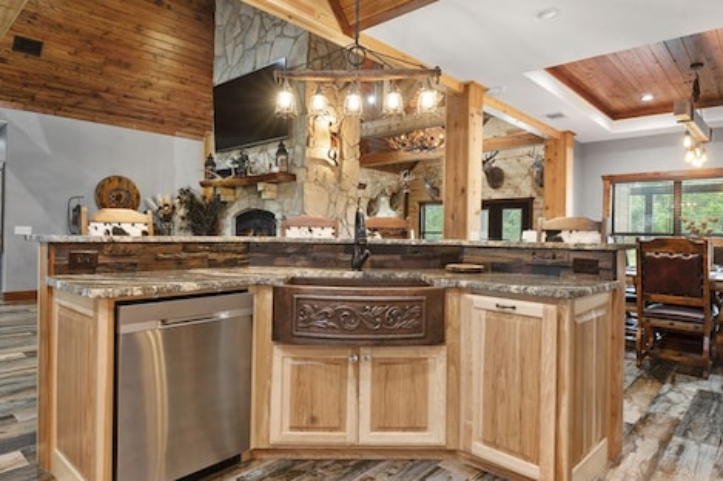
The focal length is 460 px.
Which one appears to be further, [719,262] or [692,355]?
[719,262]

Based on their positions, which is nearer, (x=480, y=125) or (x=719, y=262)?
(x=480, y=125)

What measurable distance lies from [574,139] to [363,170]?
3941 mm

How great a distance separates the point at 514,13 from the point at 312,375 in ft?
8.49

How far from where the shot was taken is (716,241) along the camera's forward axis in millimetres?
5428

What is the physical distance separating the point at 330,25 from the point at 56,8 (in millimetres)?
4476

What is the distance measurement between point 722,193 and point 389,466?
655 centimetres

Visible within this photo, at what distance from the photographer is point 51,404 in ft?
6.54

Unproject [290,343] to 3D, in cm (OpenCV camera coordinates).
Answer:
(-32, 45, 206)

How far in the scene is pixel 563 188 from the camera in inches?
250

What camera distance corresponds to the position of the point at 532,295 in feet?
6.35

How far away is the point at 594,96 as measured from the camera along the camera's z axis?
5.77 m

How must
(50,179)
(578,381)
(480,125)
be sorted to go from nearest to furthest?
(578,381) → (480,125) → (50,179)

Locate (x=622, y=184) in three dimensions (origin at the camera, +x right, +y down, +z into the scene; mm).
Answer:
(3899, -850, 7064)

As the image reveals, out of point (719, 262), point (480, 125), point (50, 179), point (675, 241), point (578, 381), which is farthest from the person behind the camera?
point (50, 179)

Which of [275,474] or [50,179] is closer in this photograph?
[275,474]

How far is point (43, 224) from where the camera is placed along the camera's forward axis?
21.8ft

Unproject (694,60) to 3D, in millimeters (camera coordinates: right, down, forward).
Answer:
(3241, -1756, 4584)

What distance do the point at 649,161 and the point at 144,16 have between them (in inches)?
290

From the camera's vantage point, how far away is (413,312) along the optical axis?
206 centimetres

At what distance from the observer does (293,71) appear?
241 cm

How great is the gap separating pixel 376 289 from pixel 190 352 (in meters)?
0.81

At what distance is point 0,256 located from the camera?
652 cm
